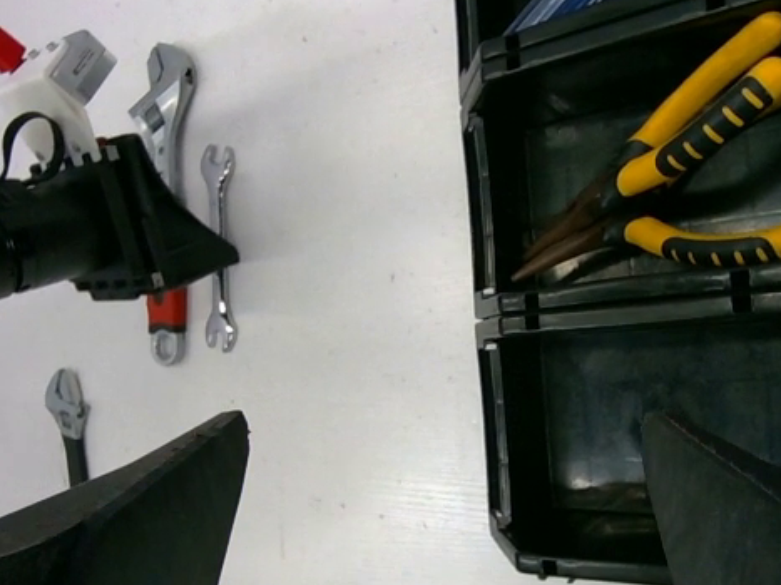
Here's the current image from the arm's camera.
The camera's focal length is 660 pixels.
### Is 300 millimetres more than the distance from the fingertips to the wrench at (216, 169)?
No

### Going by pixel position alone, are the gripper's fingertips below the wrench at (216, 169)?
Yes

